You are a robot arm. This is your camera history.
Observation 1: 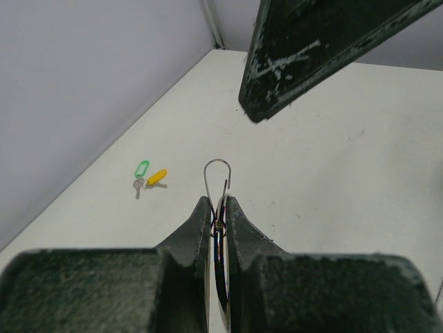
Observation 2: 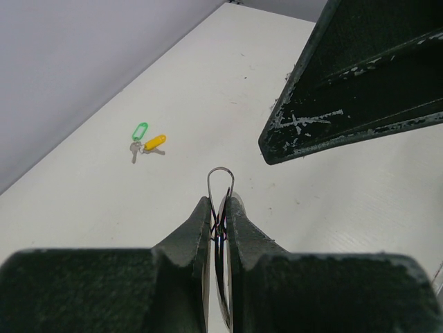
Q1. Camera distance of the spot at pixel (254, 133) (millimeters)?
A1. About 508 mm from the camera.

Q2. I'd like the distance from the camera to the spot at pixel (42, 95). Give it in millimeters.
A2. Estimated at 578 mm.

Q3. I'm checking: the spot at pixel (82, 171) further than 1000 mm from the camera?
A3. No.

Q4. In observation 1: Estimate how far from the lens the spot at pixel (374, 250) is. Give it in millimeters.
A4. Somewhere near 362 mm.

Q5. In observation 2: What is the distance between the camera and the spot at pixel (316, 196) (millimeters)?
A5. About 416 mm.

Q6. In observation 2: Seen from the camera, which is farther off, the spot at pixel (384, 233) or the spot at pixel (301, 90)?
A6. I'd go with the spot at pixel (384, 233).

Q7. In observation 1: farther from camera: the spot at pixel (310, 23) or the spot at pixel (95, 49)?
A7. I think the spot at pixel (95, 49).

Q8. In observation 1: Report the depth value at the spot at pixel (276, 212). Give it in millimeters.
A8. The camera is 442 mm from the spot at pixel (276, 212).

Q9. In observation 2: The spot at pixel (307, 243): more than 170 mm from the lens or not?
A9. Yes.

